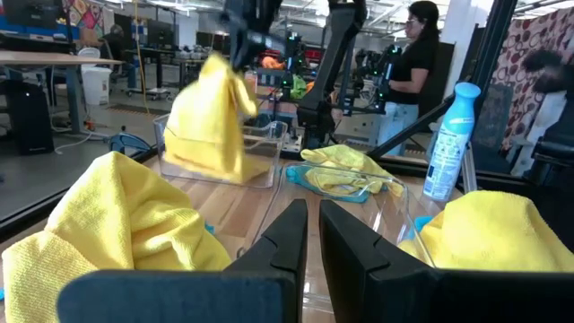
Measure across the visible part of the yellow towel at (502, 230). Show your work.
Actual size ≈ 15.5 cm
Endpoints: (422, 229), (553, 232)
Apparent size = √((553 − 422)² + (232 − 229)²) = 131 px
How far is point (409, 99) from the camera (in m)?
1.94
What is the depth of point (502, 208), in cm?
27.9
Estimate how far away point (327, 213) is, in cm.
9.0
